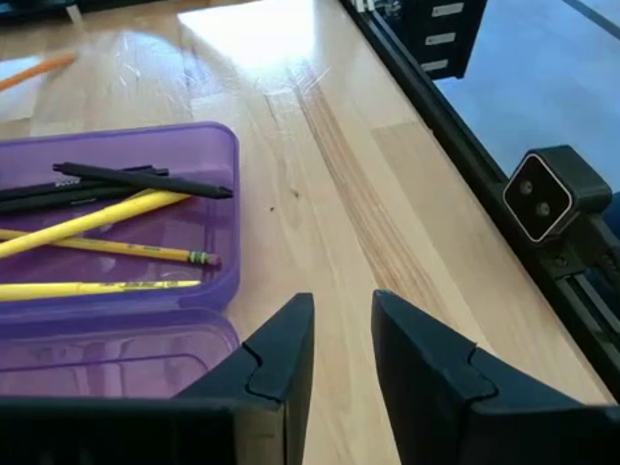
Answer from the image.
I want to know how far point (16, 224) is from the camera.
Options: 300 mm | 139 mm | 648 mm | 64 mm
300 mm
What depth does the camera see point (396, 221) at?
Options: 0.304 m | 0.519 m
0.304 m
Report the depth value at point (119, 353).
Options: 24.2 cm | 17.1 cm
24.2 cm
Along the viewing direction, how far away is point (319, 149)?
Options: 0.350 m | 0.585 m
0.350 m
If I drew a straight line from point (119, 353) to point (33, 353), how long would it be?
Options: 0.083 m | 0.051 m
0.051 m
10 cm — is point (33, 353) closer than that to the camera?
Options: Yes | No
No
